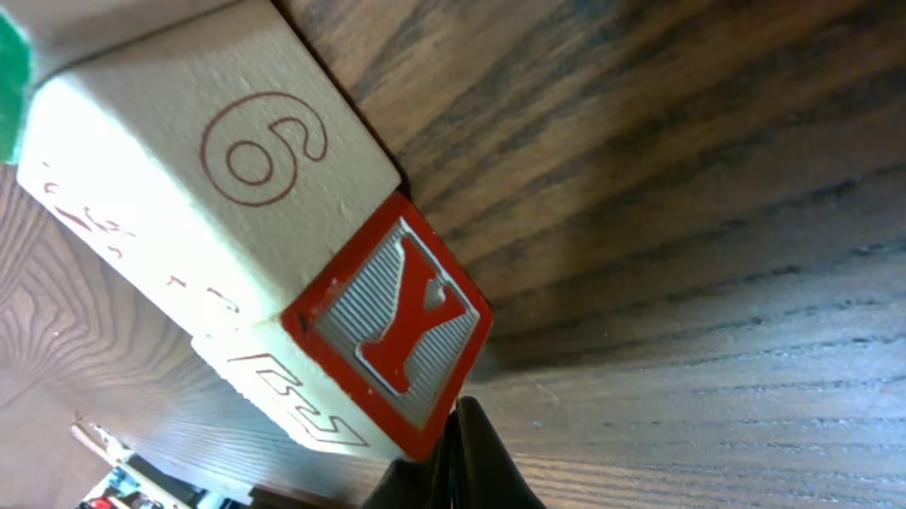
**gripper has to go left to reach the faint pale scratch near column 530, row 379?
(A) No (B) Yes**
A

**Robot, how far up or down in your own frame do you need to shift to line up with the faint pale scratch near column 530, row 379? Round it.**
0.01 m up

